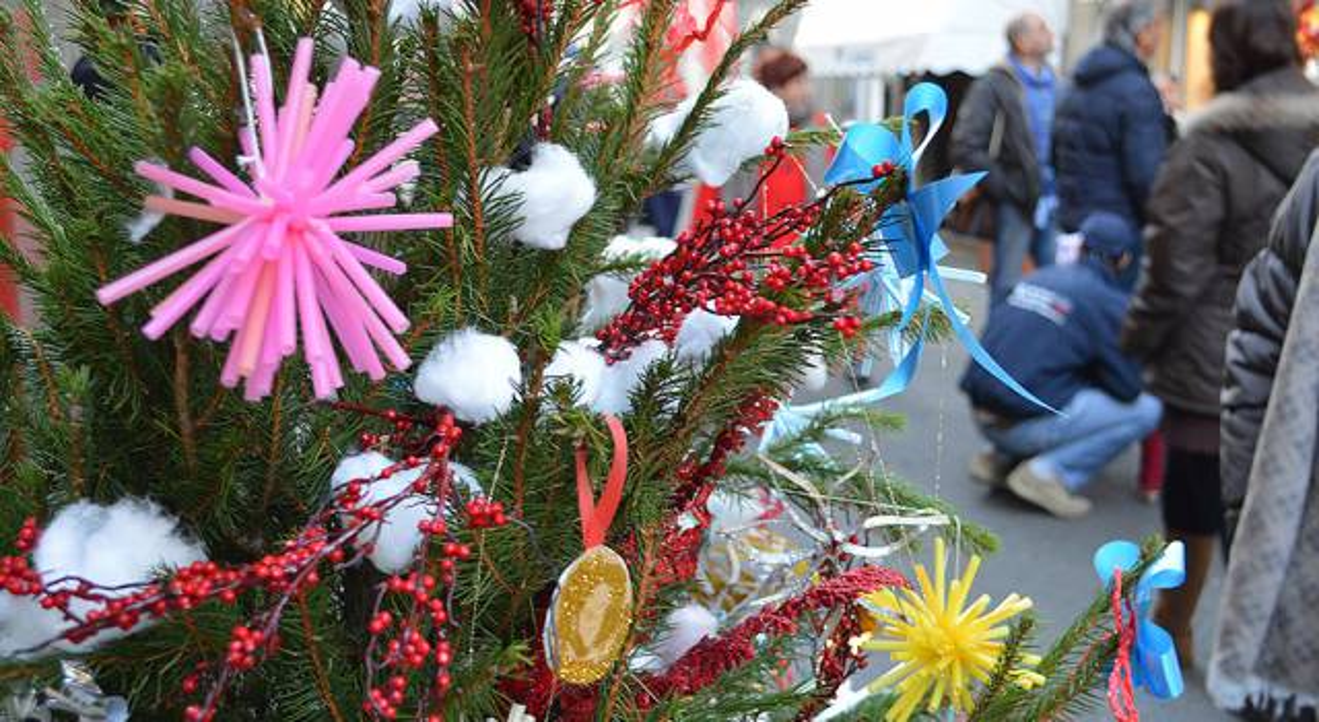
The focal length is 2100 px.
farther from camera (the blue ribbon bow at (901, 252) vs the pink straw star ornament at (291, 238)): blue ribbon bow
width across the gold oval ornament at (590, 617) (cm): 3.9
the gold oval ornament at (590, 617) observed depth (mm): 1024
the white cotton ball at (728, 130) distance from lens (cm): 113.1
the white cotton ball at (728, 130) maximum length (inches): 2.9
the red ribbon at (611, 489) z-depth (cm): 101.2
